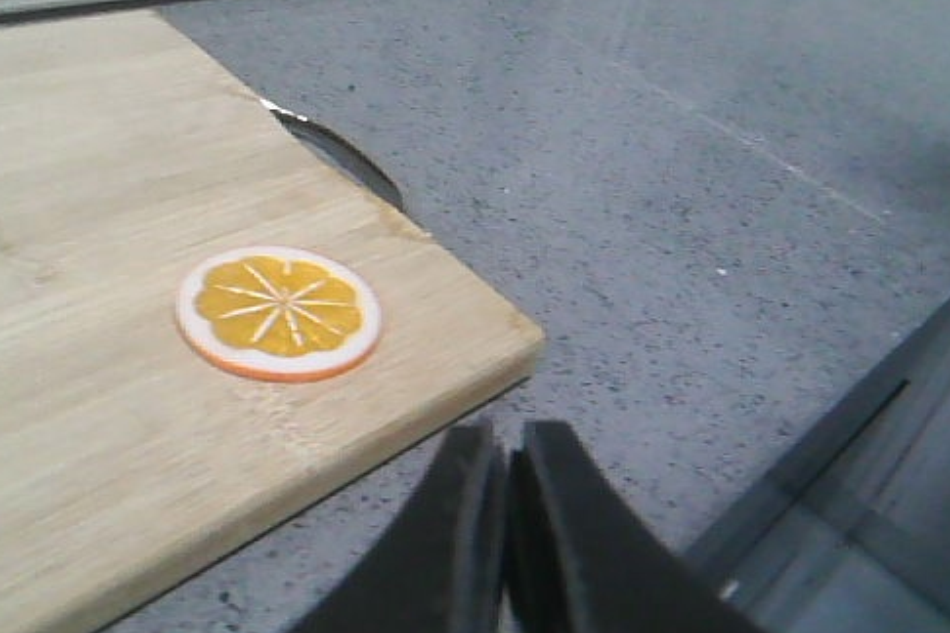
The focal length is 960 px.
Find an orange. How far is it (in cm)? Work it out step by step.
Position in the image: (266, 311)
Opposite edges: (176, 313), (380, 313)
Apparent span = 380 - 176 = 204 px
True span ≈ 5.8 cm
Distance from the camera = focal length × true span / apparent span = 960 × 5.8 / 204 = 27.3 cm
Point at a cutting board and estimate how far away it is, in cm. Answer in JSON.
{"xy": [71, 462], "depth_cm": 23.3}
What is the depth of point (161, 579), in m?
0.223
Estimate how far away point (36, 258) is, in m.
0.282
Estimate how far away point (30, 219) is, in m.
0.294
